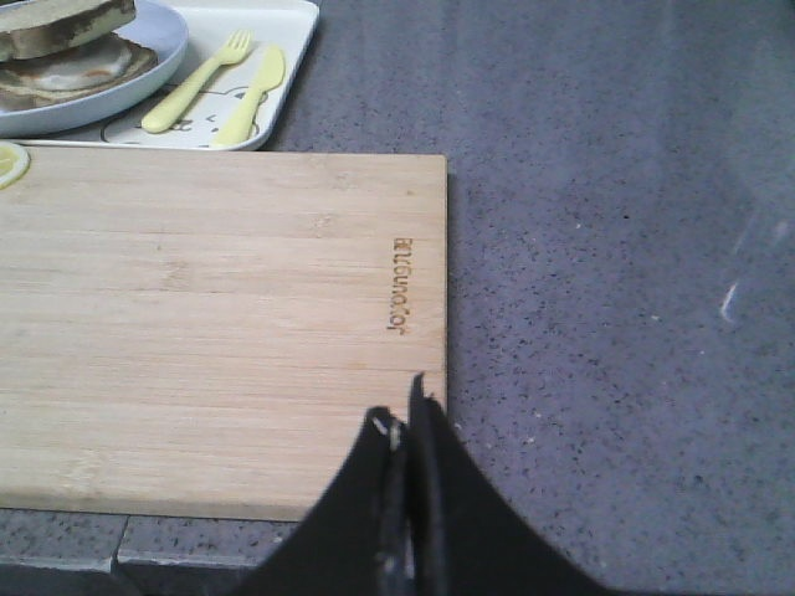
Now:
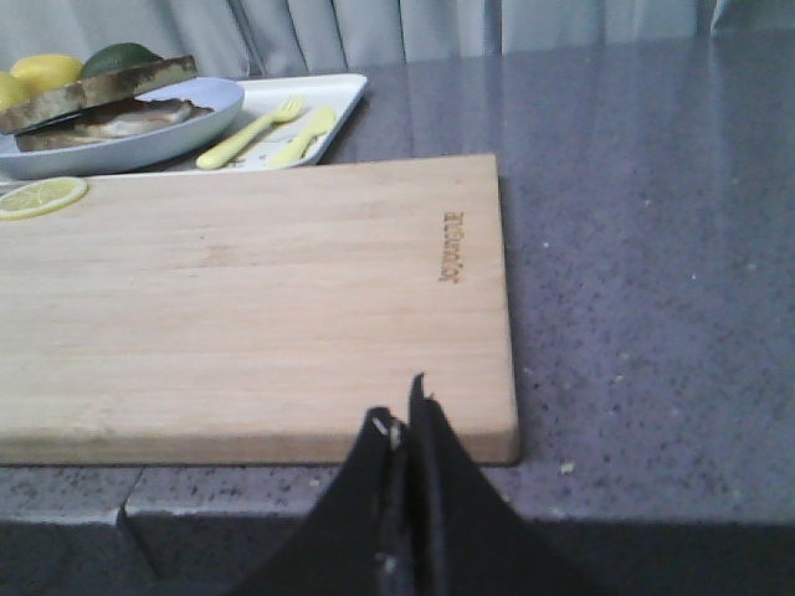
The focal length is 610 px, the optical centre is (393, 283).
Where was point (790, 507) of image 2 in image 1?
[641, 577]
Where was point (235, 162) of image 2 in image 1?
[182, 122]
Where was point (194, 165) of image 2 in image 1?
[139, 125]
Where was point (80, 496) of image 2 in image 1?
[75, 543]
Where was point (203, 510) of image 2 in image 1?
[184, 562]
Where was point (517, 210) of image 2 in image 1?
[462, 224]
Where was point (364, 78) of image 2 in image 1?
[316, 7]
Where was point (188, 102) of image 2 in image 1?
[127, 43]
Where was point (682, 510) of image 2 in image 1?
hidden
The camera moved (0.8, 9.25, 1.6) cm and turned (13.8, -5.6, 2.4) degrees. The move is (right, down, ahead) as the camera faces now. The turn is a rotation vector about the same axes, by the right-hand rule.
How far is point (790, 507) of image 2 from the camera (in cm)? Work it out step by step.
Same point in image 1: (641, 577)
Lens distortion: small
With the camera's turn undone = (641, 577) rotated by (-13.8, 5.6, -2.4) degrees = (783, 795)
Parallax in y = 795 - 507 = 288 px
Pixels from centre = 795 - 283 = 512 px
Depth = (focal length * move down - pixels from centre * move ahead) / parallax = (610 * 9.25 - 512 * 1.6) / 288 = (5642.5 - 819.2) / 288 = 4823.3 / 288 = 16.7 cm
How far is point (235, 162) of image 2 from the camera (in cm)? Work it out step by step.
Same point in image 1: (182, 122)
Lens distortion: small
With the camera's turn undone = (182, 122) rotated by (-13.8, 5.6, -2.4) degrees = (249, 282)
Parallax in y = 282 - 162 = 120 px
Pixels from centre = 282 - 283 = -1 px
Depth = (focal length * move down - pixels from centre * move ahead) / parallax = (610 * 9.25 - (-1) * 1.6) / 120 = (5642.5 - (-1.6)) / 120 = 5644.1 / 120 = 47.0 cm
